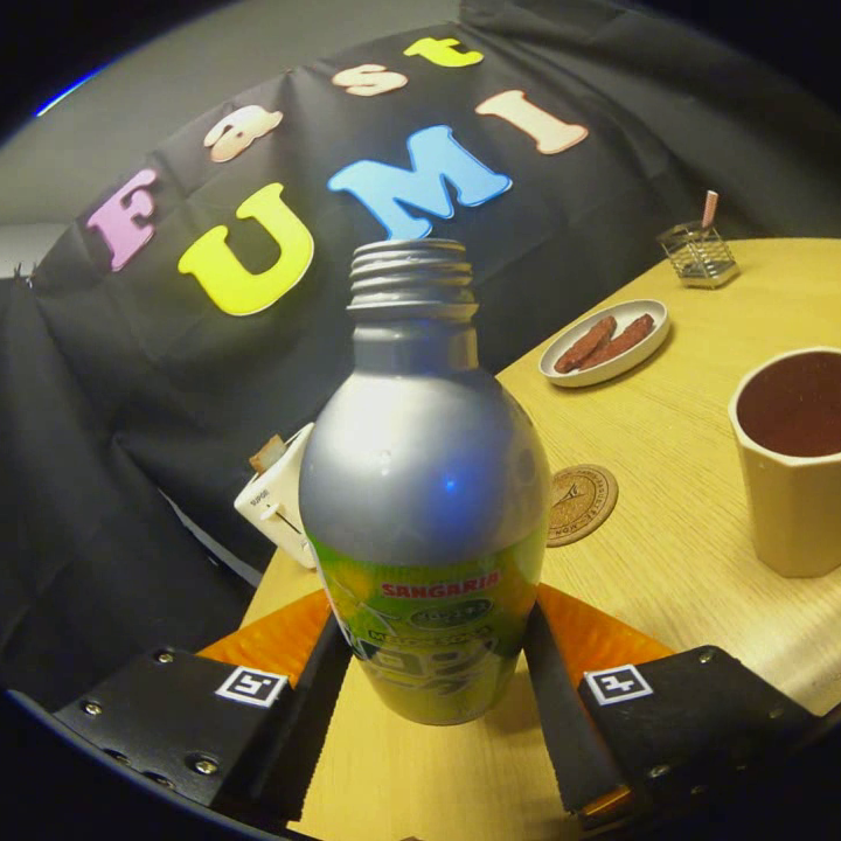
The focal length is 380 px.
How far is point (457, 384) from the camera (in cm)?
8.2
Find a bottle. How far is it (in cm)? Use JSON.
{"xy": [423, 491], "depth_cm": 7.4}
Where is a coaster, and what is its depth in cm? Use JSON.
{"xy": [582, 502], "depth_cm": 30.2}
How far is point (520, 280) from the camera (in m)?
0.726
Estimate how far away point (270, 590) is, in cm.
52.8
